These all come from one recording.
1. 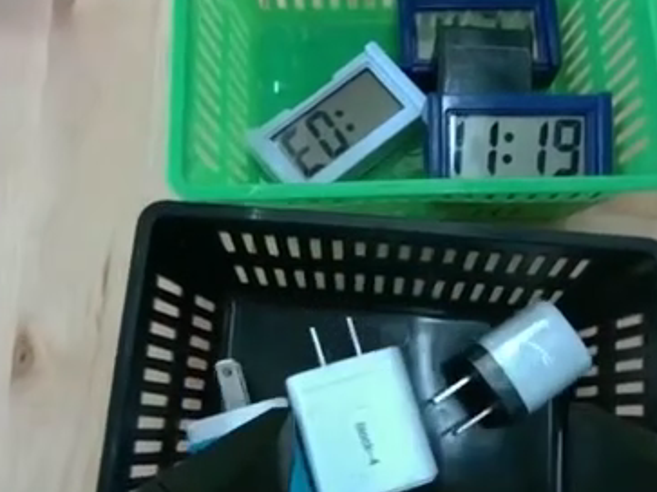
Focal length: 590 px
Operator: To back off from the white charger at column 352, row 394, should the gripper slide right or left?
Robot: Right.
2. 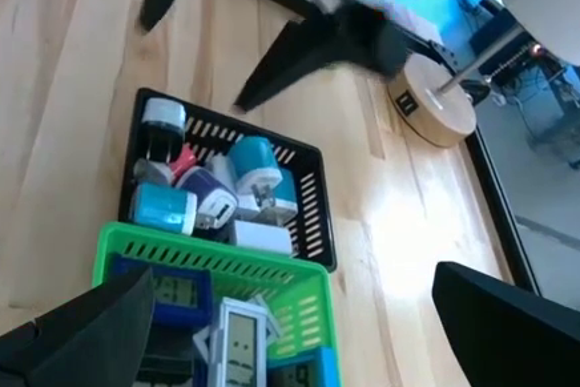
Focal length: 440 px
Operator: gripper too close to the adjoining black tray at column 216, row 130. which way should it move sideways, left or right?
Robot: Right.
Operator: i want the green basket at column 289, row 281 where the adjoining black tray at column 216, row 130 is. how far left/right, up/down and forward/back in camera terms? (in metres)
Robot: 0.054 m to the left / 0.110 m up / 0.033 m forward.
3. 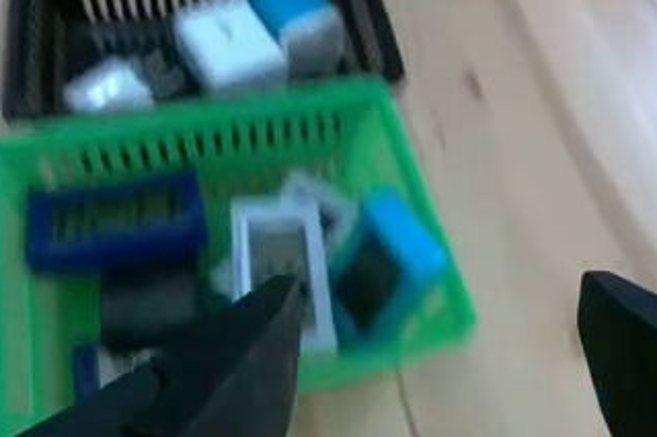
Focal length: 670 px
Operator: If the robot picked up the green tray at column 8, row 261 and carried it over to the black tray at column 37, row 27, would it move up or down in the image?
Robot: Up.
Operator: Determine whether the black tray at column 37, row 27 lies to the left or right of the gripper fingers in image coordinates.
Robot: Left.
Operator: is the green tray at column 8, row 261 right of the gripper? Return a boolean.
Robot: False
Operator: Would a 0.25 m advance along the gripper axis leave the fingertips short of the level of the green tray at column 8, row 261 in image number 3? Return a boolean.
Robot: False
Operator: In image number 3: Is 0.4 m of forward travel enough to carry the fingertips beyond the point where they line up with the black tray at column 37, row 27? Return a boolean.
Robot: True
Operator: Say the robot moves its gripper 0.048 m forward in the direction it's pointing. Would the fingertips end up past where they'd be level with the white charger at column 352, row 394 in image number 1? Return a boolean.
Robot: False
